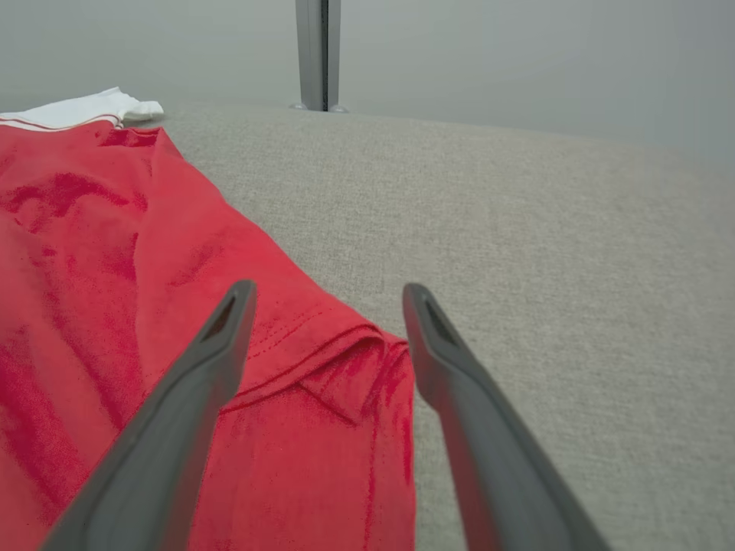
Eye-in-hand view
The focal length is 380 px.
Question: What's the z-distance of the point at <427, 314> from the camera, in cm? No need to be exact.
Answer: 9

Question: Tell me the distance between the camera and the point at <228, 155>. Use cm. No need to be exact.
Answer: 27

Question: In this picture, how far from the camera is the point at <605, 326>, in cm? No need to be exact.
Answer: 19

Question: Tell me the distance between the point at <703, 211> and the point at <399, 100>. Use cm. No need to be exact.
Answer: 44

Question: Kindly provide the distance between the point at <228, 155> and the point at <605, 326>. Use cm. No need to be exact.
Answer: 26

Question: How far from the camera would you say the point at <399, 100> is, in cm? No need to be exact.
Answer: 59

Question: Find the depth of the point at <703, 211>. Use cm. No need to be exact.
Answer: 27

